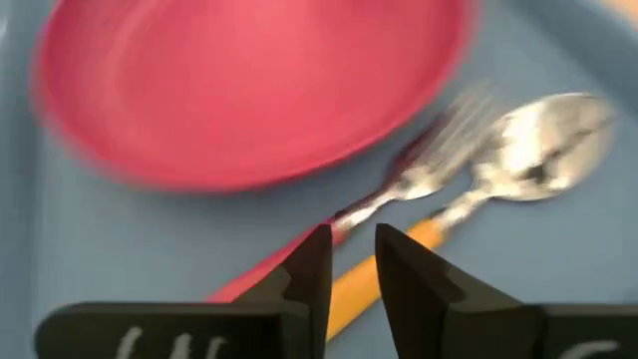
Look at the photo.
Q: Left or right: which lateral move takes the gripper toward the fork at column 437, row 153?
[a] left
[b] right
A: b
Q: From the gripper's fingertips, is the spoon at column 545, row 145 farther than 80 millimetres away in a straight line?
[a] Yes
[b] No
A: a
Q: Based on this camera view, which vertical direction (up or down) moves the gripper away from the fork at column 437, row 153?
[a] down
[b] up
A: a
